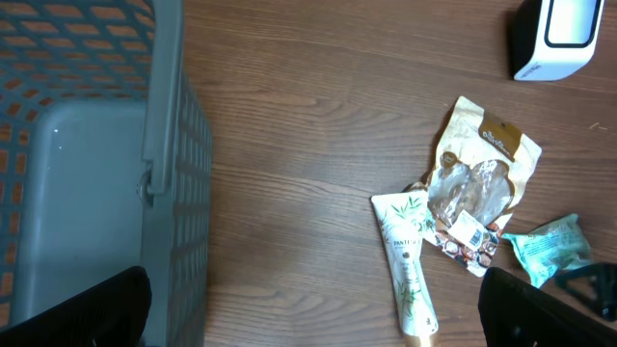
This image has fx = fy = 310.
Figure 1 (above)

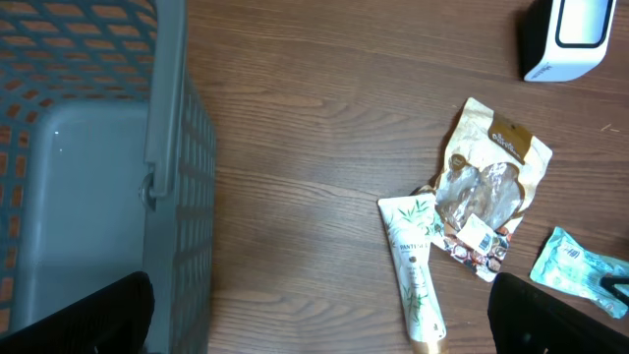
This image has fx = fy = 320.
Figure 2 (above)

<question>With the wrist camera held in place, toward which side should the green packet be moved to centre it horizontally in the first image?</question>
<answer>Left</answer>
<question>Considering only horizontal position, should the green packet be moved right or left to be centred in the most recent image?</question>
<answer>Left</answer>
